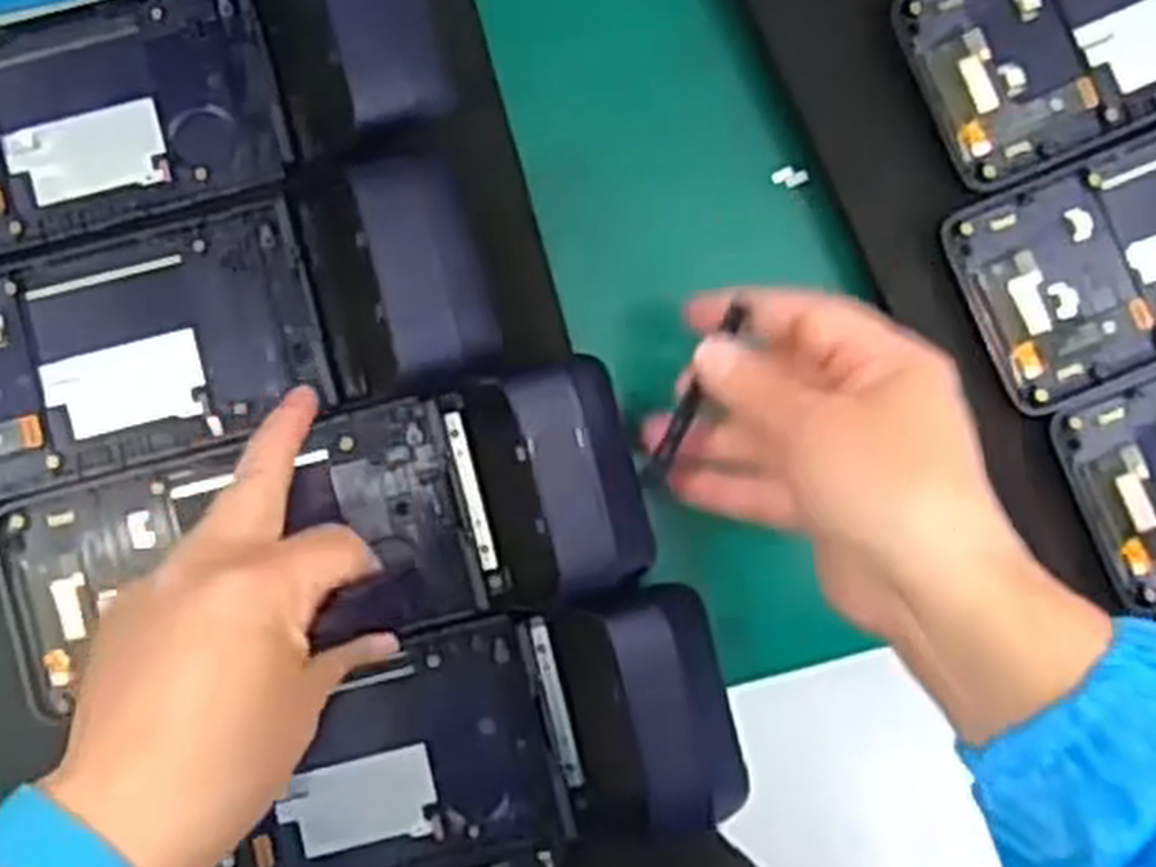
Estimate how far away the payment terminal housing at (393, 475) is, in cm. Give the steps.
Edge pixels: (13, 615), (634, 467)
Real size: about 22.6 cm
Apparent size = sqrt((634 - 13)^2 + (615 - 467)^2) = 638 px
Focal length: about 1230 px
Distance from the camera = focal length * real size / apparent size = 1230 * 22.6 / 638 = 43.6 cm
